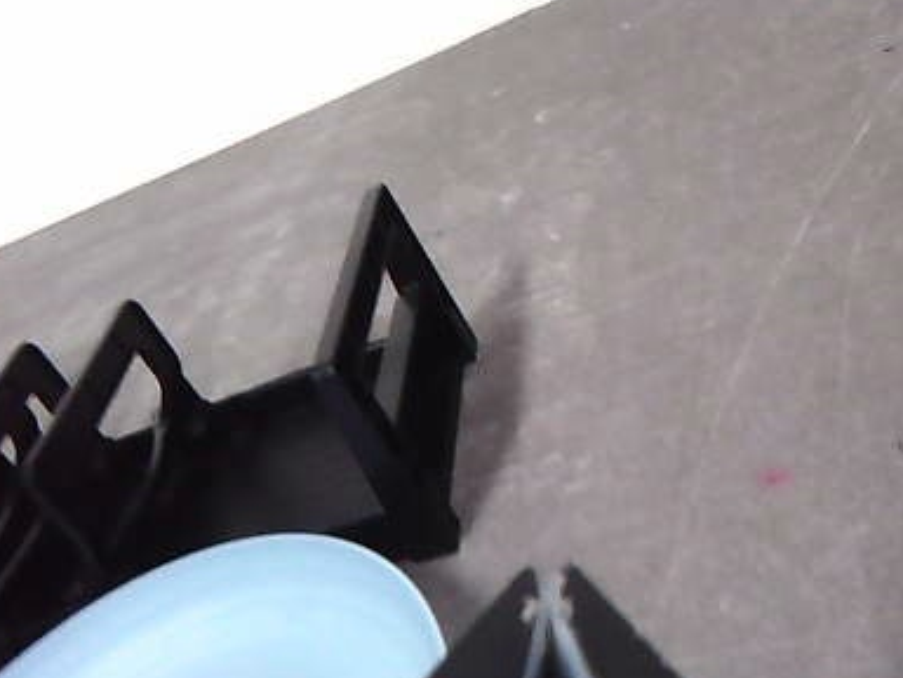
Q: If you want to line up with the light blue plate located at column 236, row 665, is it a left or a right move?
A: left
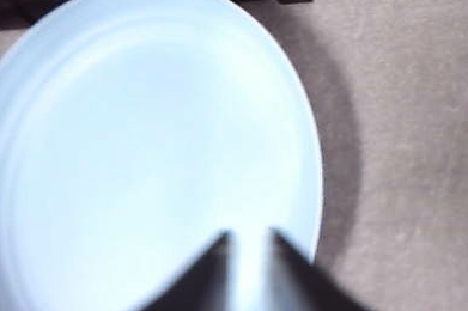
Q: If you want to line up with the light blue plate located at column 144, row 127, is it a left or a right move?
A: left
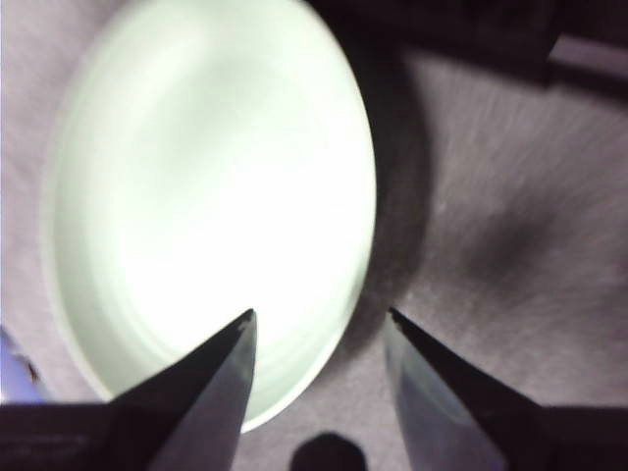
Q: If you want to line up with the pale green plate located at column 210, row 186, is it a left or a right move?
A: left
